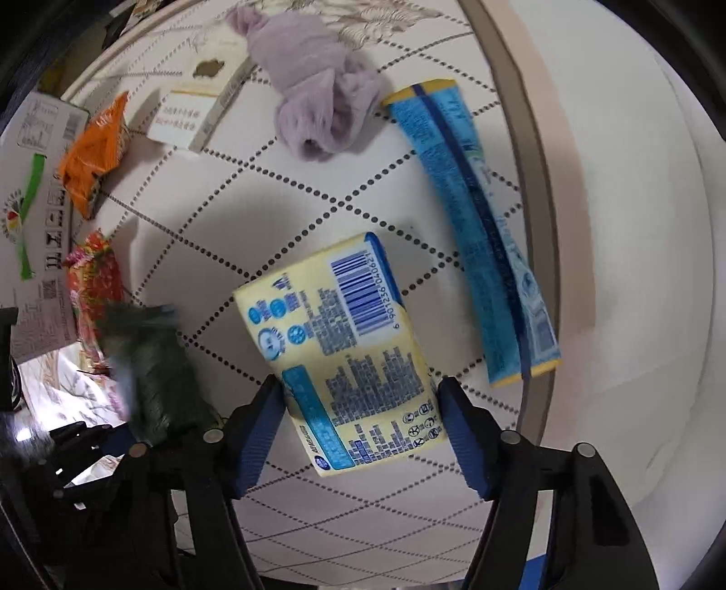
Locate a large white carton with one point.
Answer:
(36, 218)

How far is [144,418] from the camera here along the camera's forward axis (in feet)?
0.376

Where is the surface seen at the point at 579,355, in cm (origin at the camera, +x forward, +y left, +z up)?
(13.9, -14.2, -3.1)

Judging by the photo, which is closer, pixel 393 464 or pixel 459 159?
pixel 459 159

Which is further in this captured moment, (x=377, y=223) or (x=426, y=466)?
(x=426, y=466)

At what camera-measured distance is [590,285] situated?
13.2 centimetres

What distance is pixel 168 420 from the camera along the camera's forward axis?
0.121m

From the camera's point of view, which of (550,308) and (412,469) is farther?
(412,469)

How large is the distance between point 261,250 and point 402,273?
7.6 cm

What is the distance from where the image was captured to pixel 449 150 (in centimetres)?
10.9

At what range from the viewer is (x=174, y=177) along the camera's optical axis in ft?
0.451

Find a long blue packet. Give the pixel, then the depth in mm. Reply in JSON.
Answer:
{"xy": [481, 236], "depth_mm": 112}

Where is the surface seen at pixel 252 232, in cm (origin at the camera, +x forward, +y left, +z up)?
(14.2, 5.9, 4.2)

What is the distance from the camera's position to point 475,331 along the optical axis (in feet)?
0.469

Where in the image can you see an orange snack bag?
(91, 154)

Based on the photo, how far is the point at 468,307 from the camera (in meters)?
0.141

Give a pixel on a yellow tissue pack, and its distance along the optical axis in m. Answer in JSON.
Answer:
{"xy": [345, 350], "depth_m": 0.101}

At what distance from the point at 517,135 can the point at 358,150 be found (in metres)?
0.095

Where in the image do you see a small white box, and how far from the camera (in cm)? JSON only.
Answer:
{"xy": [186, 118], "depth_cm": 12.3}

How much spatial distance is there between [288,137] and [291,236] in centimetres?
5.2

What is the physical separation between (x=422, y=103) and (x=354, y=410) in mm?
146

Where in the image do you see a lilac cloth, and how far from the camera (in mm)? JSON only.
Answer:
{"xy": [318, 105], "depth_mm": 98}

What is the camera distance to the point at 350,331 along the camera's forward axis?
0.100 meters
